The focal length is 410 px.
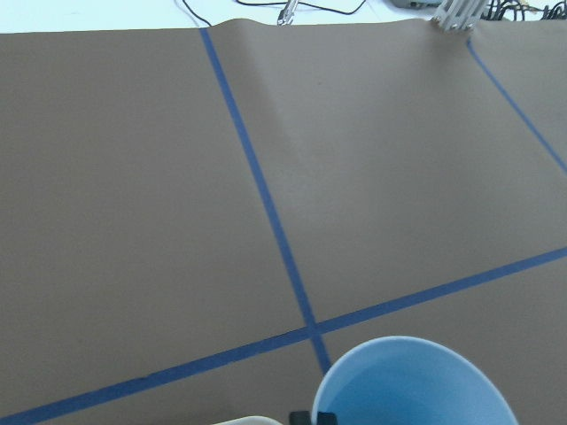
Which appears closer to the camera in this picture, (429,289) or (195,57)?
(429,289)

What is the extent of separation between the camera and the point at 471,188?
45.7 cm

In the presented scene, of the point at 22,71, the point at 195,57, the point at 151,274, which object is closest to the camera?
the point at 151,274

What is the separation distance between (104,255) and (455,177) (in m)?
0.37

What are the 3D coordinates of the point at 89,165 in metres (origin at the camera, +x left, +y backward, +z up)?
(0.177, -0.375, 0.045)

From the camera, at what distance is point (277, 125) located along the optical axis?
1.474 ft

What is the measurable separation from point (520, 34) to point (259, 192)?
1.846 feet

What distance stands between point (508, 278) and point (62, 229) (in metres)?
0.41

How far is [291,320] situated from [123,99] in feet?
0.93

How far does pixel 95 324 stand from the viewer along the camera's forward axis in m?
0.30

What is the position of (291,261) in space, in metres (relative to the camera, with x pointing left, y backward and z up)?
(-0.006, -0.362, -0.041)

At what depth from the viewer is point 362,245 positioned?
387 millimetres

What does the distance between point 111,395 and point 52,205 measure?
165 millimetres

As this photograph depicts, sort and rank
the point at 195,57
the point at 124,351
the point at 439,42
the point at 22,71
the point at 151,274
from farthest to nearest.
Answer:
the point at 439,42 → the point at 195,57 → the point at 22,71 → the point at 151,274 → the point at 124,351

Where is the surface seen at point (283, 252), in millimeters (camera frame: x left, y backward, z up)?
(1, -366, -34)

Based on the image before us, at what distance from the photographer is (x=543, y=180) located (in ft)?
1.60

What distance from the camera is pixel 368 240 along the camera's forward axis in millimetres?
391

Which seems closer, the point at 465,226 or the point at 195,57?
the point at 465,226

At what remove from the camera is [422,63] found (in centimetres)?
56.8

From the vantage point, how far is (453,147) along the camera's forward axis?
1.600 feet

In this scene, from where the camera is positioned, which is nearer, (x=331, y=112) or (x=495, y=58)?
(x=331, y=112)

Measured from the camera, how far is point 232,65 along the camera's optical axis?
0.49 metres

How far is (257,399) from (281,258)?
0.12 meters
